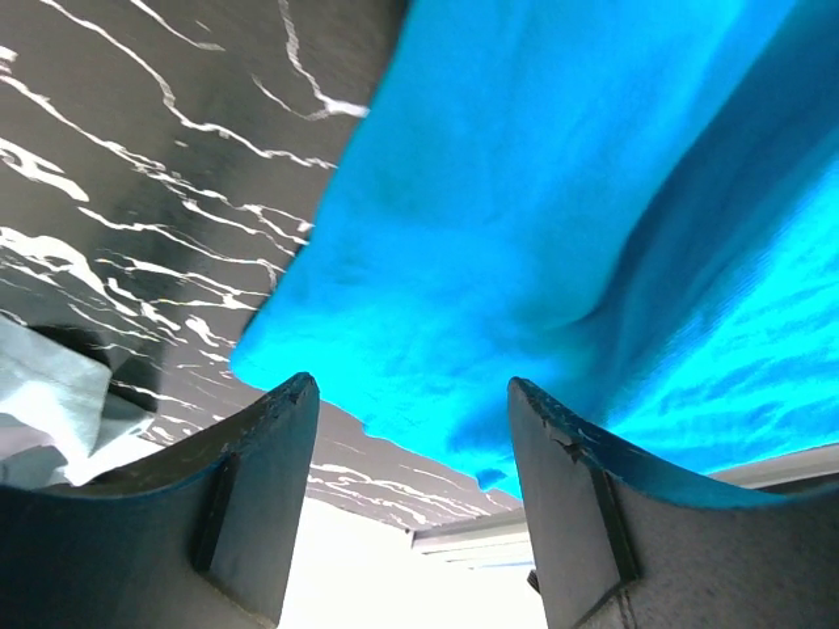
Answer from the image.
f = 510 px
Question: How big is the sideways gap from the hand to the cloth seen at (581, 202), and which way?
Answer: Right by 41 millimetres

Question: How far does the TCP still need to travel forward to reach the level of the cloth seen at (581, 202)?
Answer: 22 millimetres

